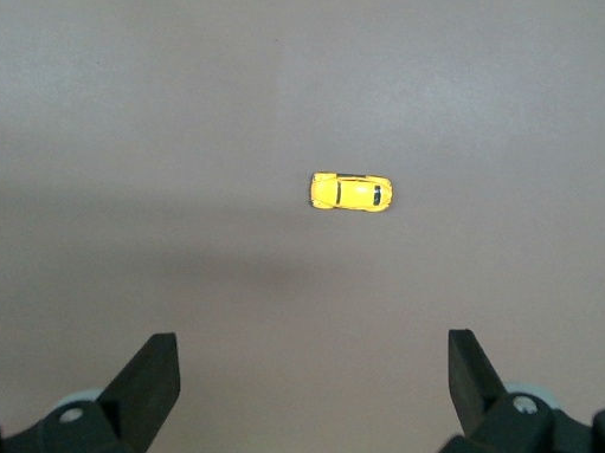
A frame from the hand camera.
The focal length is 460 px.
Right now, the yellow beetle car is 41.3 cm from the gripper tips.
